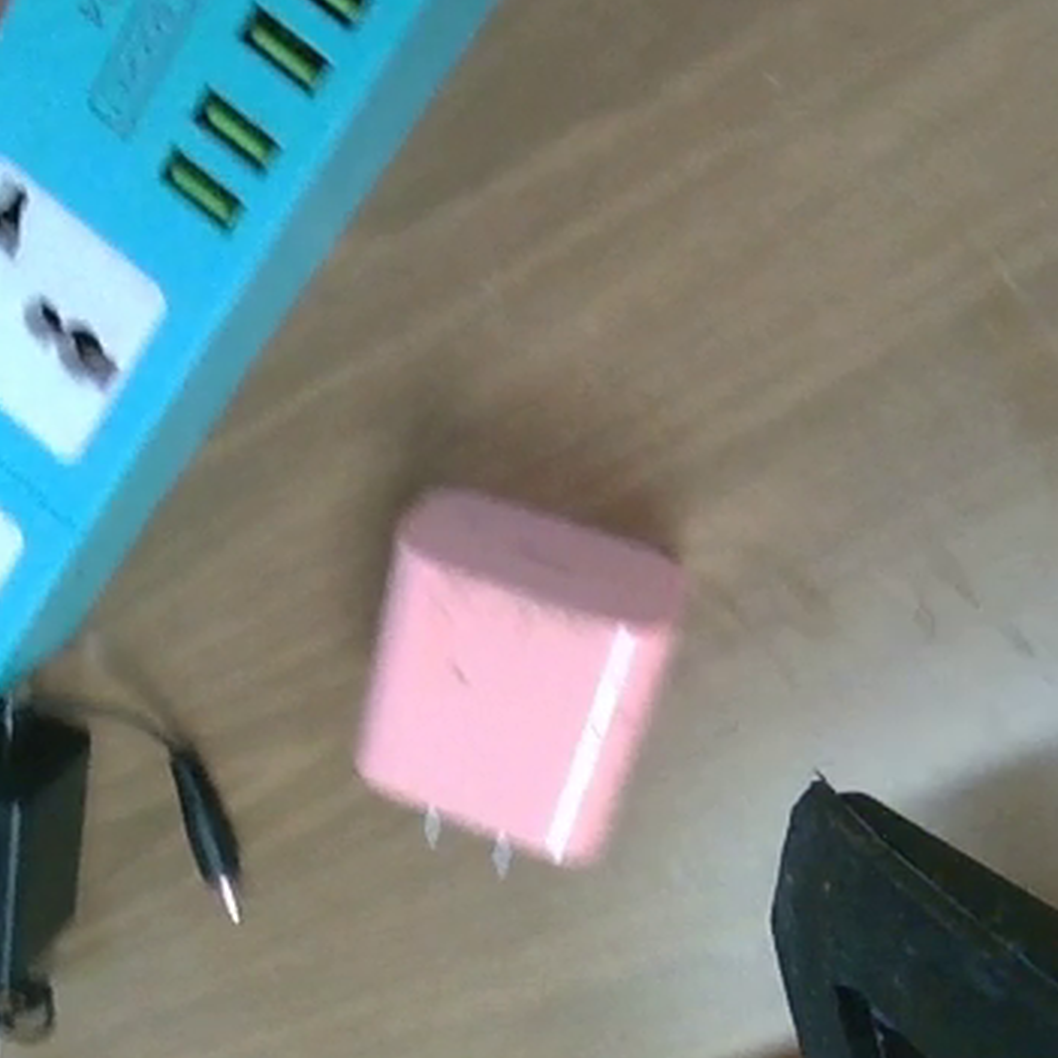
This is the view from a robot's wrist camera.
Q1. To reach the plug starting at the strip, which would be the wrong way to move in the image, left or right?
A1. left

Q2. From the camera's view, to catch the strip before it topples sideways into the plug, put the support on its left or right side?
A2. right

